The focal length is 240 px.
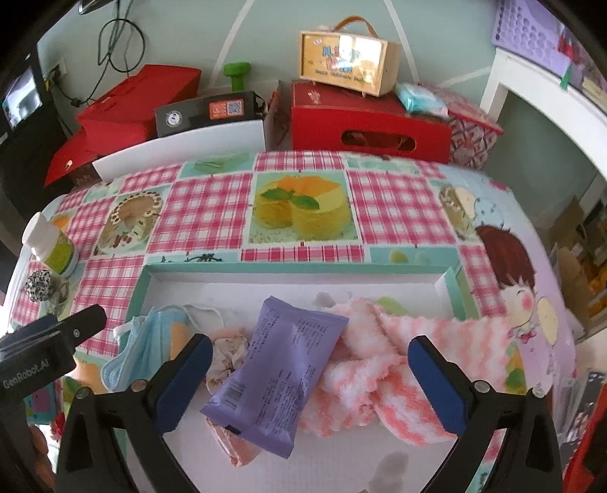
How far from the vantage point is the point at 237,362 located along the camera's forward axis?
0.476 feet

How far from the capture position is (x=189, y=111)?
31.9cm

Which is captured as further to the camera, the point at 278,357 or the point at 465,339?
the point at 278,357

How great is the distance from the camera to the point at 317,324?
0.145m

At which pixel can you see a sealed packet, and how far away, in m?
(281, 372), 0.128 m

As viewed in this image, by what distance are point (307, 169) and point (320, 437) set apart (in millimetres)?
301

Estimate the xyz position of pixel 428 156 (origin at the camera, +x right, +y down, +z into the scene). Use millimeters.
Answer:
(254, -191, 410)

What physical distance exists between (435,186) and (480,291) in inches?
6.61

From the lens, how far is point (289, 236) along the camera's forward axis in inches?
9.49

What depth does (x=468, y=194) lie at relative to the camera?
0.292m

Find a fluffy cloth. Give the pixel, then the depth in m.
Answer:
[388, 364], 0.114 m

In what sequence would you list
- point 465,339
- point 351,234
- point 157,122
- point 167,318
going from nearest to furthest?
point 465,339 < point 167,318 < point 351,234 < point 157,122

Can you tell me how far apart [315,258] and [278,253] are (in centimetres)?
3.6

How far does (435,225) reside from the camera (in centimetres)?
25.4

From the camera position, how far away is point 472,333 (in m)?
0.100

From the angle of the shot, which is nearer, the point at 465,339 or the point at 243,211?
the point at 465,339

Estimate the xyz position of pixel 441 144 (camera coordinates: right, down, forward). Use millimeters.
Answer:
(283, -220, 394)

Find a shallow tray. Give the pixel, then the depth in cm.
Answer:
[296, 270], 19.6 cm

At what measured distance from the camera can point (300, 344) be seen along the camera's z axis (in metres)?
0.135

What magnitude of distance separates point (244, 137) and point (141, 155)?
0.214 m
